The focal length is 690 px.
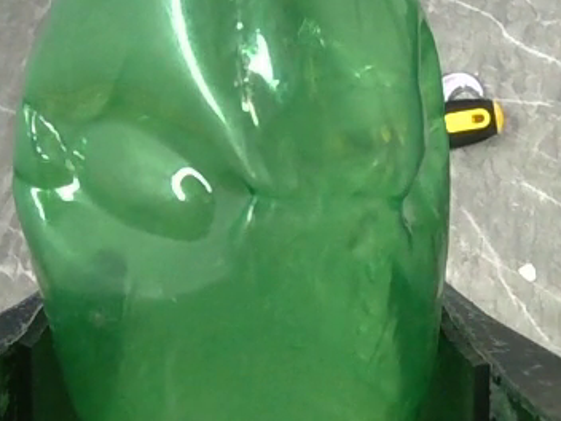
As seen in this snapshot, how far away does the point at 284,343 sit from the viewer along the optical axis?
0.090 m

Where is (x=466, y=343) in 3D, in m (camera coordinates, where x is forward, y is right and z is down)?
(0.096, 0.026, 0.018)

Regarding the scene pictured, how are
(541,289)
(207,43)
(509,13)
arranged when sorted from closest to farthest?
(207,43), (541,289), (509,13)

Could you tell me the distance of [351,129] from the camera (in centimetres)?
8.4

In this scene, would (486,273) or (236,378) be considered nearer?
(236,378)

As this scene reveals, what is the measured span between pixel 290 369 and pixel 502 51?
0.425 m

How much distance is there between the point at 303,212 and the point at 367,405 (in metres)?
0.032

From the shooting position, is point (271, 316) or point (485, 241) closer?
point (271, 316)

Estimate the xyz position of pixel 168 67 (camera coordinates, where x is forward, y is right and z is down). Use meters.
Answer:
(0.080, -0.013, -0.017)

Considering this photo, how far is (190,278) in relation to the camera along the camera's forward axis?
0.278 feet

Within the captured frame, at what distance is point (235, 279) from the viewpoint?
3.35 inches

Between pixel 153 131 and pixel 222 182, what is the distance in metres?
0.010

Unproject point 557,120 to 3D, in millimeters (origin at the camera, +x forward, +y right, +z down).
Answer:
(436, 177, -58)

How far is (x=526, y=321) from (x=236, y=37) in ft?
1.149

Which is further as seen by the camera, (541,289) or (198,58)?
(541,289)

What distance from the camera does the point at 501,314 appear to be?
1.286 feet

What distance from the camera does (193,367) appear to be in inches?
3.56

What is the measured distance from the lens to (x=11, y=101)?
0.557m

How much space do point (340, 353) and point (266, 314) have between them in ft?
0.040

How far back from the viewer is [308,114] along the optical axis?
0.268ft

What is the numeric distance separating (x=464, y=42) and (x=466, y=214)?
0.134m

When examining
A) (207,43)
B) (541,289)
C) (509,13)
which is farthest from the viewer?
(509,13)

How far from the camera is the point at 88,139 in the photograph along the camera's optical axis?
8.3 cm
